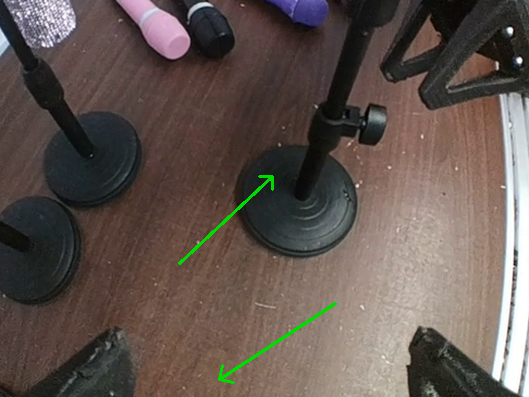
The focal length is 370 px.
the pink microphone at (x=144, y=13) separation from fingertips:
433 mm
